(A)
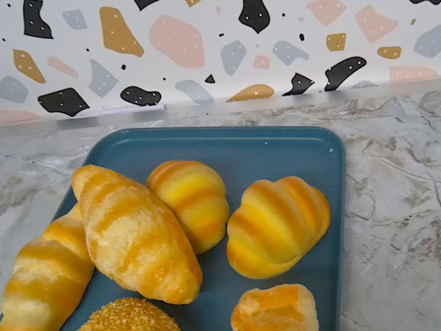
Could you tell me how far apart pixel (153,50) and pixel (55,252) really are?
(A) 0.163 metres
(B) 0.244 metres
B
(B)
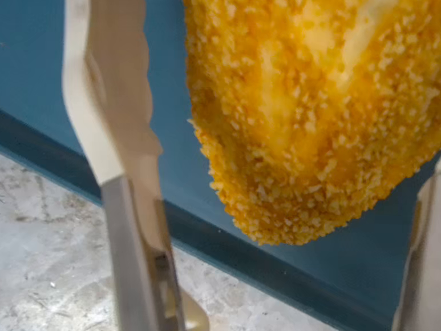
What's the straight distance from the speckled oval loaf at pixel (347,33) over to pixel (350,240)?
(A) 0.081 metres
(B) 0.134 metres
A
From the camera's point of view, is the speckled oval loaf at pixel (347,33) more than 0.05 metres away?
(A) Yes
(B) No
A
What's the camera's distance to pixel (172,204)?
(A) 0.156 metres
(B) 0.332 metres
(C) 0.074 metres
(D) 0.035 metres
A
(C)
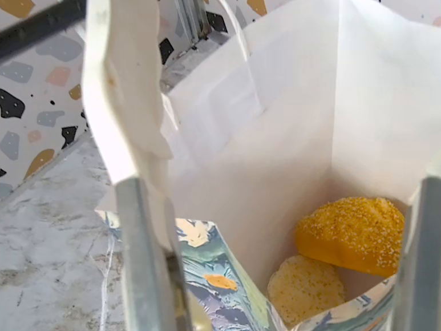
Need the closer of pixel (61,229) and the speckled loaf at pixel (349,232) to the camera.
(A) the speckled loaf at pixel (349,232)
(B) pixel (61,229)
A
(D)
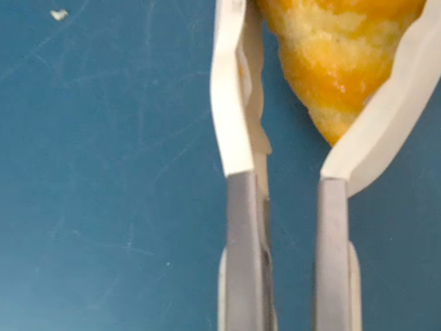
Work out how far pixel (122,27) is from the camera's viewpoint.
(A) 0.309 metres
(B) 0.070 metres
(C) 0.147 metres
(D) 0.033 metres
C
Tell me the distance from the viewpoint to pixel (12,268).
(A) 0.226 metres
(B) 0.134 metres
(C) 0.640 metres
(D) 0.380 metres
B
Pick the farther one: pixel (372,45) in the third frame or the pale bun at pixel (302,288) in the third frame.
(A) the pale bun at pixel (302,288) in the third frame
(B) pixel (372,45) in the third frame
A
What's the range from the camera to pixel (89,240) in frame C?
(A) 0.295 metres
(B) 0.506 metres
B
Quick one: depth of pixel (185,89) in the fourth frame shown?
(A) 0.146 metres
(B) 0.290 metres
A
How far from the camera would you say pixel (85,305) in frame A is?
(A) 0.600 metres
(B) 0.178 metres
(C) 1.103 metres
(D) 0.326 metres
D
